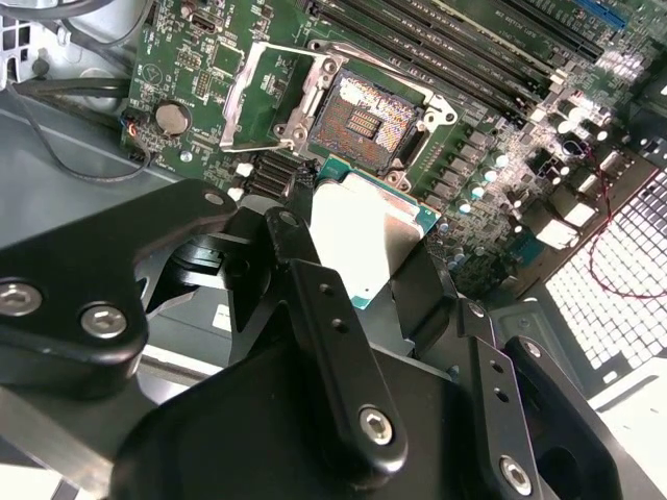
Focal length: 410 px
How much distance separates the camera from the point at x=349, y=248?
144 mm
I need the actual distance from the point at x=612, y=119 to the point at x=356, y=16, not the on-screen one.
173 mm
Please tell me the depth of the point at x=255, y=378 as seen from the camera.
72 mm
